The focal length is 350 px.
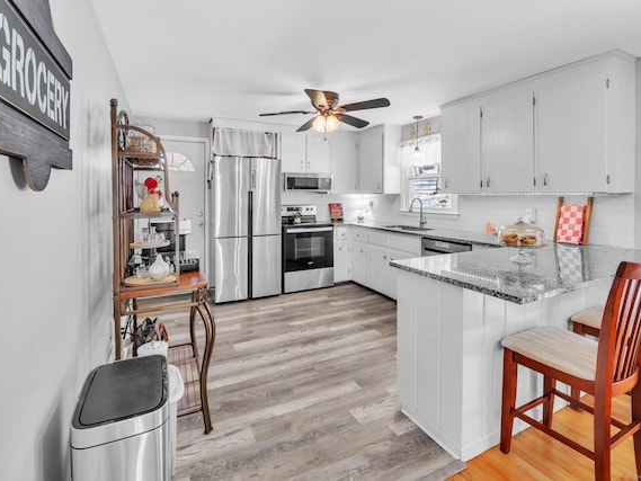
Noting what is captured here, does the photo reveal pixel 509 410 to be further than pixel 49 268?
Yes

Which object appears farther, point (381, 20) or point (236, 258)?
point (236, 258)

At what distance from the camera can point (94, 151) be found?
202 centimetres

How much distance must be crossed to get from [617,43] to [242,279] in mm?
4309

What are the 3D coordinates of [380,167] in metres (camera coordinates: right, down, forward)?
(0.87, -1.06, 5.10)

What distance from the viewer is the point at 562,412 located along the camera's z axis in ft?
7.13

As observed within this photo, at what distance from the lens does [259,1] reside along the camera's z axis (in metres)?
1.98

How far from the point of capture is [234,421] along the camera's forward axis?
213cm

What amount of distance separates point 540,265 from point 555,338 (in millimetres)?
483

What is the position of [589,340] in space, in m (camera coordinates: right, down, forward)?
(1.30, 0.48, 1.67)

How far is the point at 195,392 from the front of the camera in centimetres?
244

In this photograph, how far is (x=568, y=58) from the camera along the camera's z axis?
8.80 feet

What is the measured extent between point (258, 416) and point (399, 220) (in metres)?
3.77

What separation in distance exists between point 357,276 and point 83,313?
404cm

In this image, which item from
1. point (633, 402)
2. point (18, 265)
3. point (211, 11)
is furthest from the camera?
point (211, 11)

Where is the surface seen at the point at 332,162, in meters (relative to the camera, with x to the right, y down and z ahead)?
(0.19, -1.19, 5.44)

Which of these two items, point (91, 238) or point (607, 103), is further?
point (607, 103)

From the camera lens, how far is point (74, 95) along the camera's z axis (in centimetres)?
161

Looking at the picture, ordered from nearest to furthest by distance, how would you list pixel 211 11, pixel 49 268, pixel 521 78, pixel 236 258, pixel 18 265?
pixel 18 265, pixel 49 268, pixel 211 11, pixel 521 78, pixel 236 258

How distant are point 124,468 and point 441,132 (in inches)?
163

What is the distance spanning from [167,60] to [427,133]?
3.21 meters

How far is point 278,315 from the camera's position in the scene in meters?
4.08

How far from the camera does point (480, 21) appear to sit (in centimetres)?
217
